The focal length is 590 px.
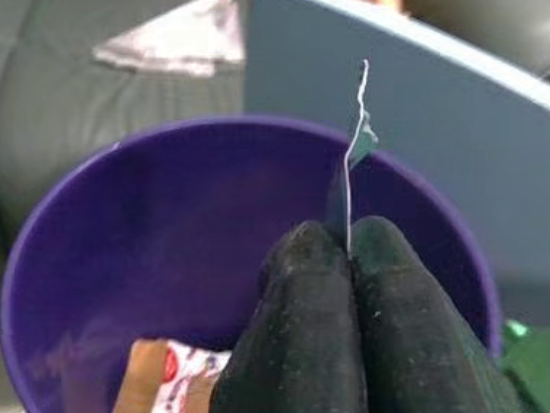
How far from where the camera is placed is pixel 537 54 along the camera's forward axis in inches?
27.40

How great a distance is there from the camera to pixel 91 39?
30.46 inches

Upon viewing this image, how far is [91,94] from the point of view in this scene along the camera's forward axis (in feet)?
2.247

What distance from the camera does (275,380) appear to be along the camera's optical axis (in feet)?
0.195

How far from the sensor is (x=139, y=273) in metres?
0.478

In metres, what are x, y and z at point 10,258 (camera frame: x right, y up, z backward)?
(-0.144, -0.028, -0.327)

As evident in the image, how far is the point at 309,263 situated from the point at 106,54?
0.742 metres

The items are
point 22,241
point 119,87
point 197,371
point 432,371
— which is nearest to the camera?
point 432,371

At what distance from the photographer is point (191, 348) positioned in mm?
554

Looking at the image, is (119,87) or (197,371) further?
(119,87)

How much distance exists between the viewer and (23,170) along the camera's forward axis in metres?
0.630

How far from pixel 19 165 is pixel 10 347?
36.7 centimetres

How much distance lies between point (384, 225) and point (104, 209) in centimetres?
34.0

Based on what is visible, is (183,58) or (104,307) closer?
(104,307)

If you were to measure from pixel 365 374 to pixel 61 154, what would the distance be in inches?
24.57

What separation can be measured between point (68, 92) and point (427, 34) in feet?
1.401

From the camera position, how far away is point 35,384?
0.325 meters

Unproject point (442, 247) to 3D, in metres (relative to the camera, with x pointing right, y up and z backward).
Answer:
(0.113, -0.027, -0.393)

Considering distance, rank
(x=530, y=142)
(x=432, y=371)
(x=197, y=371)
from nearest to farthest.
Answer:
(x=432, y=371) → (x=530, y=142) → (x=197, y=371)

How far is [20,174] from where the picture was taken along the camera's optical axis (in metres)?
0.630

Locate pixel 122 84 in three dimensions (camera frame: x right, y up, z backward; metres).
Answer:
(-0.181, 0.144, -0.707)

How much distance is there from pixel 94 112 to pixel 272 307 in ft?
2.099

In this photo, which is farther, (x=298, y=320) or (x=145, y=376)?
(x=145, y=376)
